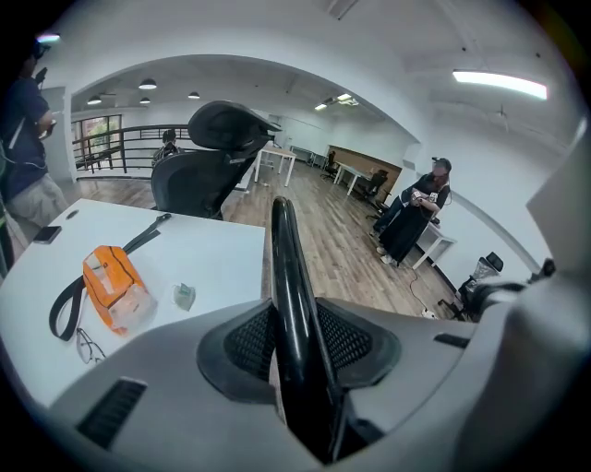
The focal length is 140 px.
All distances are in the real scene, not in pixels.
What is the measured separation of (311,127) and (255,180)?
4.368 meters

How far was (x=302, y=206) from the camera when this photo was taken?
8.107ft

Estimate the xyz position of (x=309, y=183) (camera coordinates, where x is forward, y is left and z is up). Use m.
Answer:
(3.935, -0.413, 1.408)

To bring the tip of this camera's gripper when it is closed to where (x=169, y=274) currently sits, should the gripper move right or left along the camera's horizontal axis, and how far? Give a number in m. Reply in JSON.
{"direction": "left", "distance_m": 0.265}

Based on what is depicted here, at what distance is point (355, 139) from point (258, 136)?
19.297ft

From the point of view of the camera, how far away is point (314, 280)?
4.099 feet

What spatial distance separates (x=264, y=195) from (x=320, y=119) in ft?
16.973

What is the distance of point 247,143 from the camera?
0.369 m

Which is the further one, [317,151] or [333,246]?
[317,151]

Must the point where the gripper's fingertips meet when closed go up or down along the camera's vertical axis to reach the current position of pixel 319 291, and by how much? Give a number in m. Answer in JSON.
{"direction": "down", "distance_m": 0.481}

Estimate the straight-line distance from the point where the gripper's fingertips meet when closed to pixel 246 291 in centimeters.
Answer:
18.8

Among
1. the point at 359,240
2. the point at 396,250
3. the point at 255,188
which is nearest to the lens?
the point at 396,250

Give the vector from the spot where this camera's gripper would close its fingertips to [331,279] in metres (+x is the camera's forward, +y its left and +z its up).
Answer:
(1.200, -0.341, -0.423)

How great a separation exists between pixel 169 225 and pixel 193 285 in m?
0.216

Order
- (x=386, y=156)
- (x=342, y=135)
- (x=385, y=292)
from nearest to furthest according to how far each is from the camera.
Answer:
(x=385, y=292) → (x=386, y=156) → (x=342, y=135)

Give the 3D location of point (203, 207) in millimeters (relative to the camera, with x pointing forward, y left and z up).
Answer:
(621, 463, 121)

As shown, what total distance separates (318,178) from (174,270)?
517.3 cm

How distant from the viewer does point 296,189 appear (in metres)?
3.181

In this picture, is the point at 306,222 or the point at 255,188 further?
the point at 255,188

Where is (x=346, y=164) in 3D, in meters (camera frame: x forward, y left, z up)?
(5.139, -2.069, 2.738)

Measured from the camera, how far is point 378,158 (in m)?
3.636

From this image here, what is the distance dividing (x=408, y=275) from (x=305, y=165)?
253.48 inches

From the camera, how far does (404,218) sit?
1523 millimetres

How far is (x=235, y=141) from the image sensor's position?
0.348 meters

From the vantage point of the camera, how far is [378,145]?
142.18 inches

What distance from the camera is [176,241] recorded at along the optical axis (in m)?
0.282

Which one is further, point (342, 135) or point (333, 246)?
point (342, 135)
